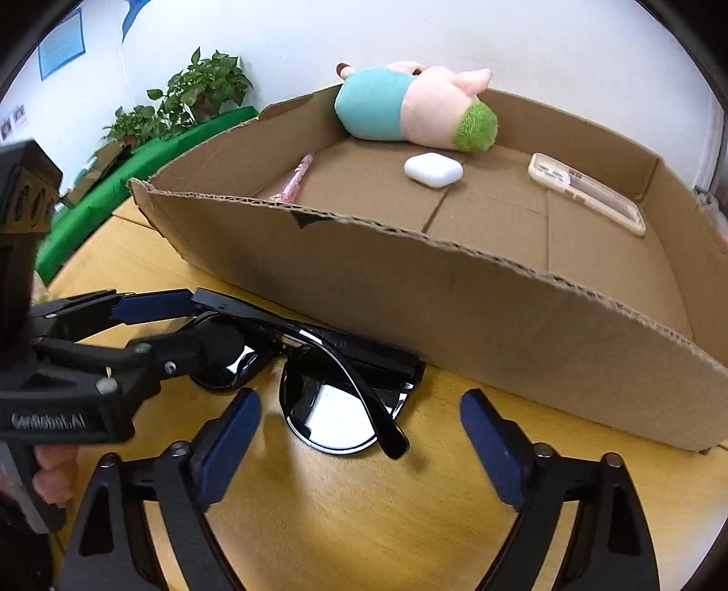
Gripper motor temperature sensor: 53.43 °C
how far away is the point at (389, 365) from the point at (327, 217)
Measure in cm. 6.6 cm
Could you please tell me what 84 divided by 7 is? It is 12.
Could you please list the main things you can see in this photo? I can see a cardboard box holding a plush toy, a small white rounded case, a clear phone case and a thin pink item, along with black sunglasses, black gripper parts and some green plants.
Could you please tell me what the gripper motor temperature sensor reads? 53.43 °C
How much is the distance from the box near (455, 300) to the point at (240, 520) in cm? 12.7 cm
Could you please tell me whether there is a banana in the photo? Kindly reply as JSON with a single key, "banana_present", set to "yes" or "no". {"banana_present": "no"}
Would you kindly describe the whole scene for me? A pair of black sunglasses is by a black gripper over a wooden table, beside an open, shallow cardboard box. The box holds a plush toy and a few small items. Leafy plants stand on a green surface in the background, against a pale wall.
